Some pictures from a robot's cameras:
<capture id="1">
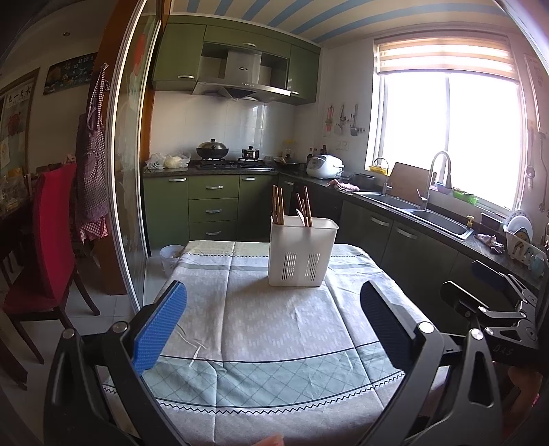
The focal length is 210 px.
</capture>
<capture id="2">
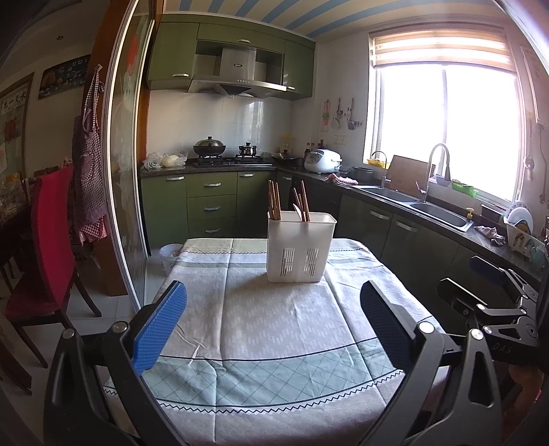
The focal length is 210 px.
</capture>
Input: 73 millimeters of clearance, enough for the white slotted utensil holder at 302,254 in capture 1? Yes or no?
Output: no
